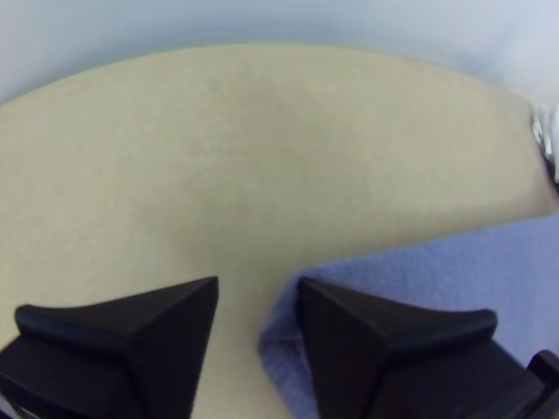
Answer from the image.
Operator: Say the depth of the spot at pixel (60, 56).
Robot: about 0.191 metres
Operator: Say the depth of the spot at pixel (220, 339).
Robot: about 0.158 metres
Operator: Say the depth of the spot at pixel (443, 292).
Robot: about 0.169 metres
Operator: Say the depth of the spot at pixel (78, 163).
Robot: about 0.175 metres
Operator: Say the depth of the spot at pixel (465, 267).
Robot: about 0.182 metres
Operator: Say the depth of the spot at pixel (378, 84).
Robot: about 0.276 metres
